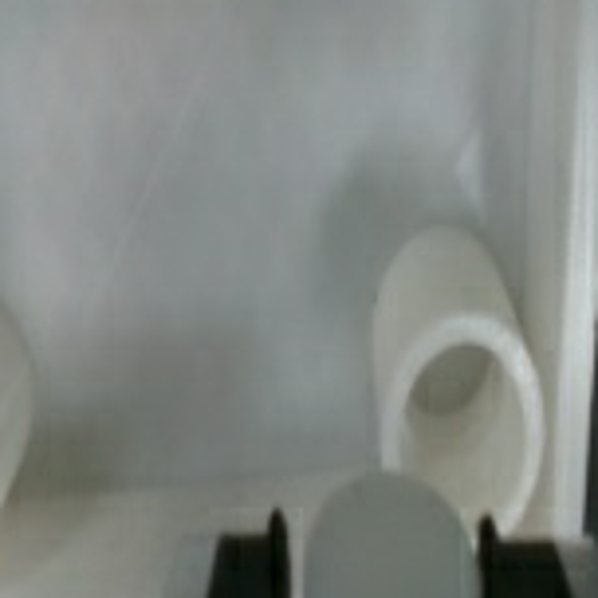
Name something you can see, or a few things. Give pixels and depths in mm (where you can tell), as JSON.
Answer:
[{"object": "white leg", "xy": [391, 572]}, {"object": "large white square panel", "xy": [210, 131], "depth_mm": 139}]

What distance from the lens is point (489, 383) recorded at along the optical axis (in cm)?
14.3

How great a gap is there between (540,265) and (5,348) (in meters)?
0.12

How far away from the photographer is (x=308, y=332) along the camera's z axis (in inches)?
5.88

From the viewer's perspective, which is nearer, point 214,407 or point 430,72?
point 430,72

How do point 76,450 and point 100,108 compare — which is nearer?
point 100,108

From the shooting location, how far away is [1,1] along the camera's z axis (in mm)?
135

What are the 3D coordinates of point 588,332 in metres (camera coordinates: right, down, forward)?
(0.056, 0.004, 0.117)

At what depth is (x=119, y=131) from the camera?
14.0 centimetres

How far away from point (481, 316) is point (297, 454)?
0.06m

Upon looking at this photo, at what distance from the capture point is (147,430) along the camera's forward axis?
15.7 centimetres

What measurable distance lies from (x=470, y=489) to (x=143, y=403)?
0.258 ft

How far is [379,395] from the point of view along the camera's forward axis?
0.427 ft

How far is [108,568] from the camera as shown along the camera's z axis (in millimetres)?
146

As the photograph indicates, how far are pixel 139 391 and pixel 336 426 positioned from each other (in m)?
0.05

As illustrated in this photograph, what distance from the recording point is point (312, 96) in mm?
136

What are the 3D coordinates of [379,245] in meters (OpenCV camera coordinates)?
(0.019, -0.007, 0.143)
